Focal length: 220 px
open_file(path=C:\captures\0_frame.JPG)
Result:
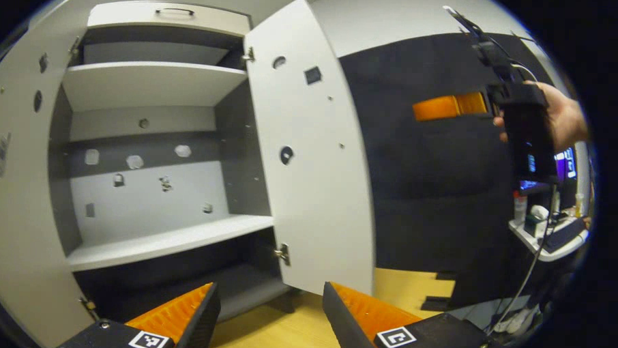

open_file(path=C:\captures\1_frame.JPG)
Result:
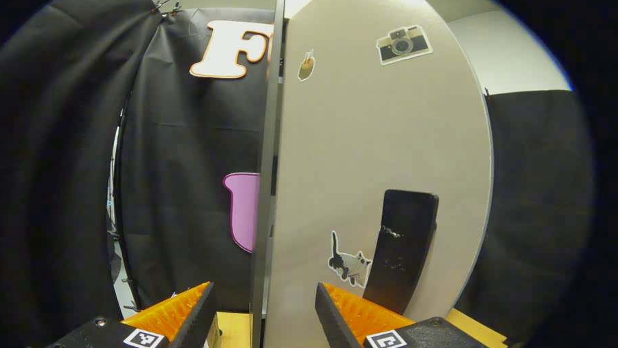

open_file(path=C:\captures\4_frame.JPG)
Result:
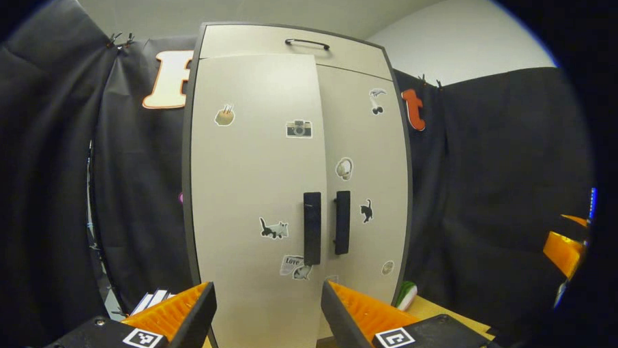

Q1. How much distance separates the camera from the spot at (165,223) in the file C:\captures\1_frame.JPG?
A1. 538mm

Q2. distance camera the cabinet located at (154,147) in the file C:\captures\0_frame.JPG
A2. 512mm

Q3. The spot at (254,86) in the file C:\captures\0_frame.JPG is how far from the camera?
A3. 481mm

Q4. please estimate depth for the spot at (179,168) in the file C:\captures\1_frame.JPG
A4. 560mm

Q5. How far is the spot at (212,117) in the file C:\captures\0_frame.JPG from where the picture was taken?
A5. 670mm

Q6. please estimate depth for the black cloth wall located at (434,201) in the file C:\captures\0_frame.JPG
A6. 1128mm

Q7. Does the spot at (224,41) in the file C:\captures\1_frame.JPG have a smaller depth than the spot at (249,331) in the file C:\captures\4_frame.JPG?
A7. No

